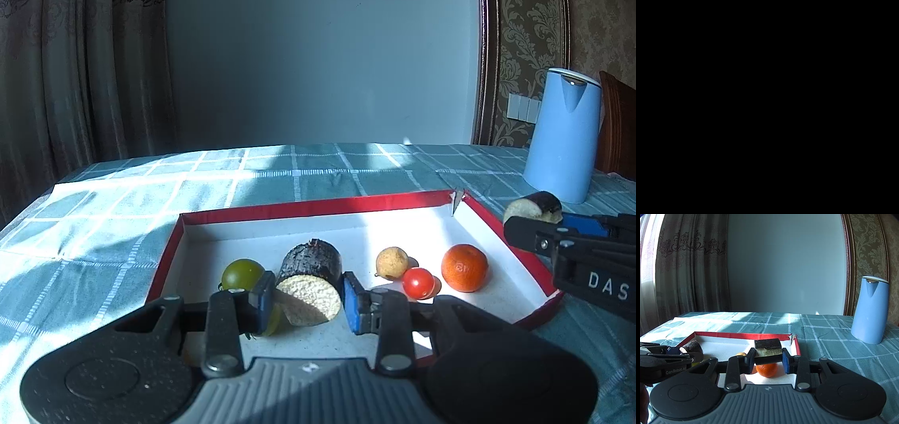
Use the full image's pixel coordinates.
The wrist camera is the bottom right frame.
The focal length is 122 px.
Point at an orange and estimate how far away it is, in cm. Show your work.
Location: (767, 369)
Endpoints: (757, 372), (777, 369)
Size in the image = sqrt((777 - 757)^2 + (372 - 369)^2) = 20 px
Physical size: about 3.9 cm
Depth = focal length * physical size / size in the image = 122 * 3.9 / 20 = 23.8 cm
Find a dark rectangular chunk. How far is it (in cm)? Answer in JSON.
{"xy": [767, 351], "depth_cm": 12.9}
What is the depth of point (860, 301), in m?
0.342
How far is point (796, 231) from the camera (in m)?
0.852
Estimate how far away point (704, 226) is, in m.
0.775
